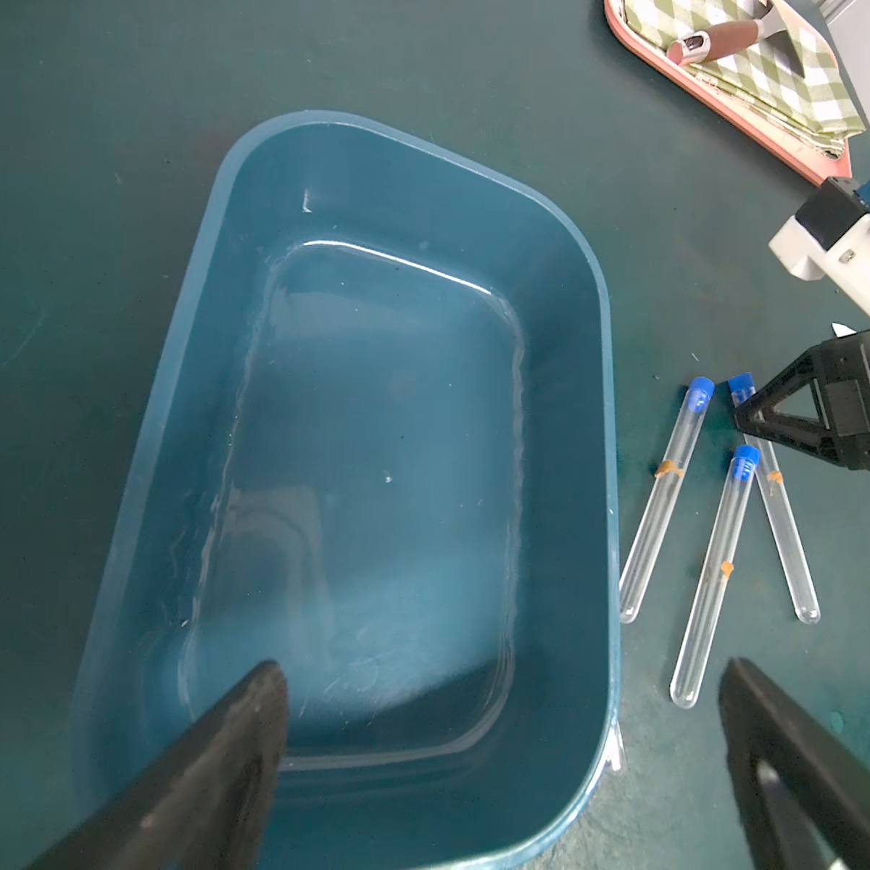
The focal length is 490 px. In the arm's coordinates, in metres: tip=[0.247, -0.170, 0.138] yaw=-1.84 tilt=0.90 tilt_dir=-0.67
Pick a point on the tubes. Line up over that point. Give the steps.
Tubes: pixel (713, 573)
Spot straight below the gripper: (369, 646)
Offset right in the picture ≈ 0.202 m
Offset up in the picture ≈ 0.032 m
Picture right, in the arm's axes = (cos(yaw), sin(yaw)) = (cos(-1.84), sin(-1.84)) = (-0.266, -0.964)
Picture up, in the arm's axes = (-sin(yaw), cos(yaw)) = (0.964, -0.266)
Move = offset right × picture right + offset up × picture up = 0.202 × (-0.266, -0.964) + 0.032 × (0.964, -0.266) = (-0.023, -0.203) m
New position = tip + move = (0.247, -0.170) + (-0.023, -0.203) = (0.224, -0.373) m
Distance to move = √((-0.023)² + (-0.203)²) = 0.204 m
Lined up before the move (within 0.02 m)? 0.204 ≥ 0.02, so no
